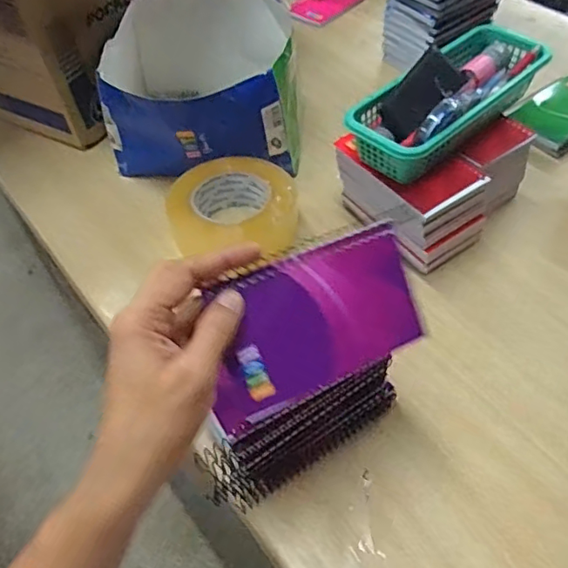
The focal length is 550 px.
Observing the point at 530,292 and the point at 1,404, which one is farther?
the point at 1,404

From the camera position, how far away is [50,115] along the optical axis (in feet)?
2.330

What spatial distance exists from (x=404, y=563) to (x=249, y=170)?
40.7 cm

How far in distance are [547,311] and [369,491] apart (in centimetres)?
25.7

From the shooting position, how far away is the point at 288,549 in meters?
0.395

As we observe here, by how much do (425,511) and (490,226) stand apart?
0.324 m

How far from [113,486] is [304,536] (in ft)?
0.626

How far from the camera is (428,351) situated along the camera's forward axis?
19.06 inches

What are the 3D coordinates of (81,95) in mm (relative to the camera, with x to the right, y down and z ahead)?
(-253, -236, 690)

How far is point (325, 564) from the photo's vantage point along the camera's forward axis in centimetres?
38.9

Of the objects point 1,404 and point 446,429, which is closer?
point 446,429

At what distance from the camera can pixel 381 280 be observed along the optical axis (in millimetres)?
334

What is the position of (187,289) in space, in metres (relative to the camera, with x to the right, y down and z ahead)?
(-0.051, 0.003, 0.293)

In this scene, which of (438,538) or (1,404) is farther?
(1,404)

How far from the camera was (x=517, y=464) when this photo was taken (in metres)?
0.430

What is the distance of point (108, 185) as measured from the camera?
27.16 inches

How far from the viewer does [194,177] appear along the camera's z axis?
1.954 feet

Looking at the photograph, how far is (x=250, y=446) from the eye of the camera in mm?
360

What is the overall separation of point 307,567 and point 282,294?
20.9 centimetres

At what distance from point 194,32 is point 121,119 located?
0.218m

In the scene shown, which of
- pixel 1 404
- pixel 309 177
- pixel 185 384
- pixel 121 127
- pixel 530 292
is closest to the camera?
pixel 185 384

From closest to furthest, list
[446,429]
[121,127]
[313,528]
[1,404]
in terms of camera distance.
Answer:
[313,528]
[446,429]
[121,127]
[1,404]

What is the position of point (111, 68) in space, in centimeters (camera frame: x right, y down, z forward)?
(-19.2, -24.1, 61.6)
